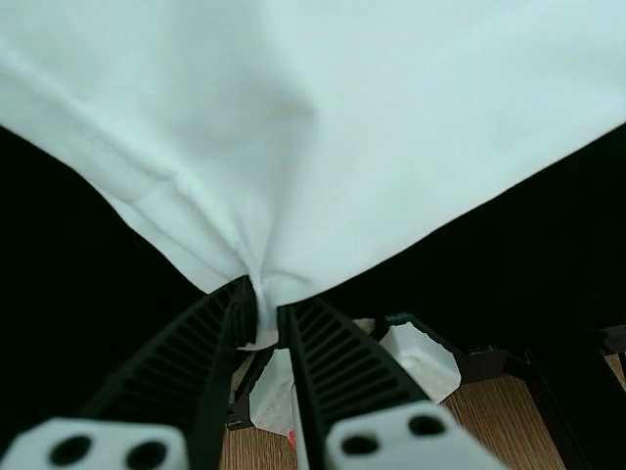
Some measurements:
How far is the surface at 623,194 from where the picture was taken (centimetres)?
16.2 centimetres

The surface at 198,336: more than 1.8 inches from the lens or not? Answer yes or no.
Yes

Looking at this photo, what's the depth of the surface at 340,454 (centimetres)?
7.8 centimetres

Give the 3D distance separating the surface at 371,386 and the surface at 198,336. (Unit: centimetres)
4.4 centimetres

